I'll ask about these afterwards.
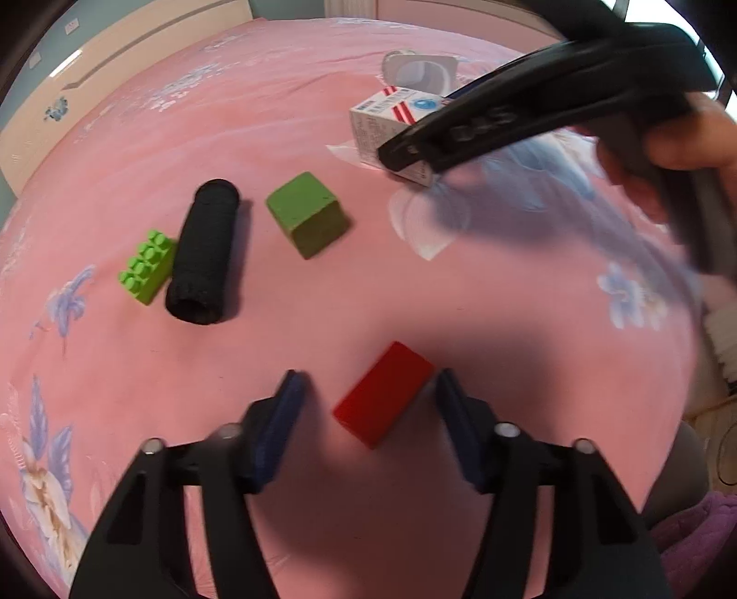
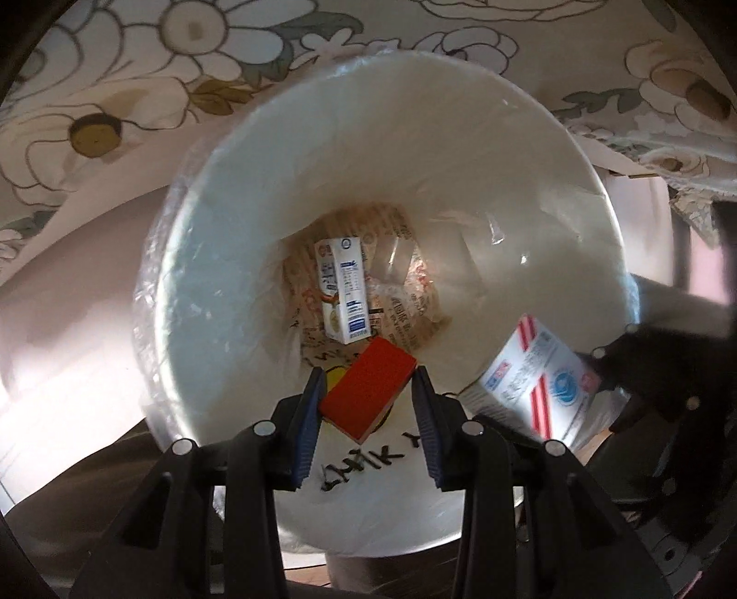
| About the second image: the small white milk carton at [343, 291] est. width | 0.050 metres |
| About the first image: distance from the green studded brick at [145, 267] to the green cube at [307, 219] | 0.105 metres |
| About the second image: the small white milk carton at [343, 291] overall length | 0.120 metres |
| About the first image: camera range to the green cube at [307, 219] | 0.126 metres |
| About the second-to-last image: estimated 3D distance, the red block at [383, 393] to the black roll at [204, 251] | 0.109 metres |
